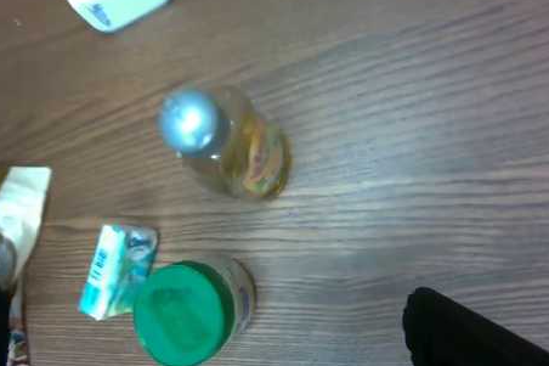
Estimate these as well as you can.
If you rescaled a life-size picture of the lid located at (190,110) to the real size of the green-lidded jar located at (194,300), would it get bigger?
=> yes
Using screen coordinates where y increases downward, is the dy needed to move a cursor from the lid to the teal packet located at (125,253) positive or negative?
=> positive
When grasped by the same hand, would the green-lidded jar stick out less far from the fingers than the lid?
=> no
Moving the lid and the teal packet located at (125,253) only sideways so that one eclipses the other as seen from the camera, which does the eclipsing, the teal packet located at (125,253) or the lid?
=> the lid
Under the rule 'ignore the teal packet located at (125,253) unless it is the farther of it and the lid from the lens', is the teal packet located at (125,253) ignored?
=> no
